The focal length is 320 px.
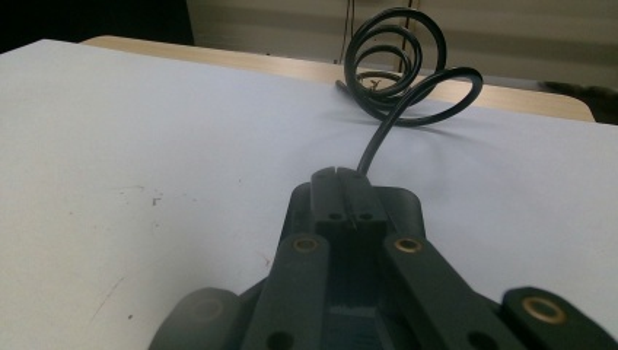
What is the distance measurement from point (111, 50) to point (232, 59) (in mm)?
184

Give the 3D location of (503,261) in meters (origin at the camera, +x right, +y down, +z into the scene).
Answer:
(0.114, 0.050, 0.184)

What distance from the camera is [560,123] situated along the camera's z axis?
28.7cm

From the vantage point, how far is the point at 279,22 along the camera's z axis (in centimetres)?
139.8

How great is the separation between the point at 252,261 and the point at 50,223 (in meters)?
0.150

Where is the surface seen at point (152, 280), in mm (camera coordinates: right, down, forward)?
(-90, 61, 183)

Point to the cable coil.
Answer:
(397, 66)

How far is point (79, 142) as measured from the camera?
29.3cm

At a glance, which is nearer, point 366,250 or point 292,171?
point 366,250

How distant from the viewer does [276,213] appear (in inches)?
8.60

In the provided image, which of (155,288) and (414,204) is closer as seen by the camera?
(414,204)

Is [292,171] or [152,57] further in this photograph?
[152,57]

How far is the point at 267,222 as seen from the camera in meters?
0.213

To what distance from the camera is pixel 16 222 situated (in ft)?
0.723

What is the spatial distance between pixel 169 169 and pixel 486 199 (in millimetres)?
242

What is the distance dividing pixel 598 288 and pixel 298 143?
0.217 m

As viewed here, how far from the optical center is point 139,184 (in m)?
0.246

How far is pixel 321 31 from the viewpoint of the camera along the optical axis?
1.358 meters
